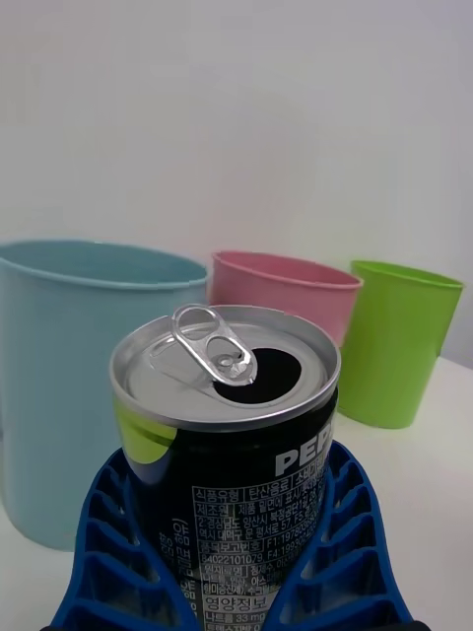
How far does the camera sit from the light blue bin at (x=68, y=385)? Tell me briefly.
Close to 26 cm.
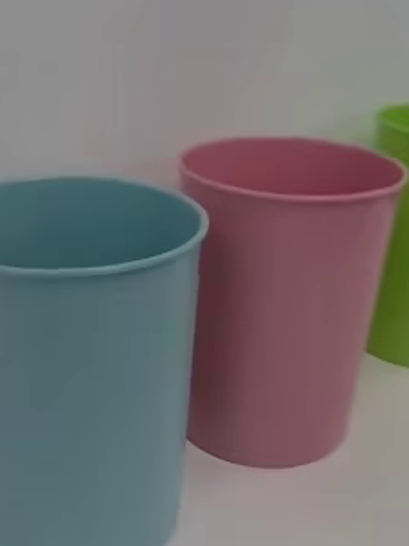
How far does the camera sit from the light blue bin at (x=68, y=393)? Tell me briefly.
Close to 39 cm.
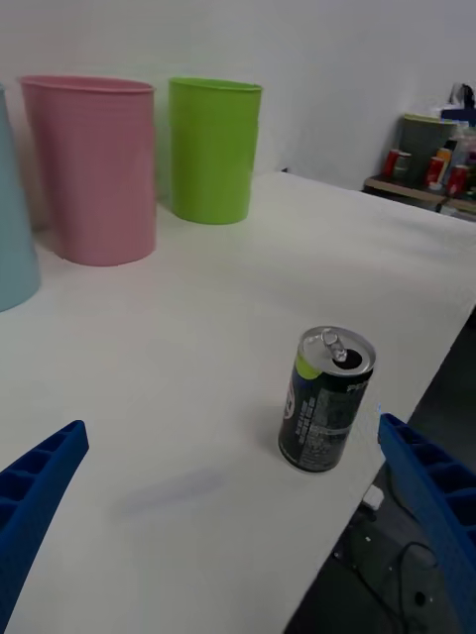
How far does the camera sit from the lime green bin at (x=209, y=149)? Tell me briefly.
Close to 65 cm.
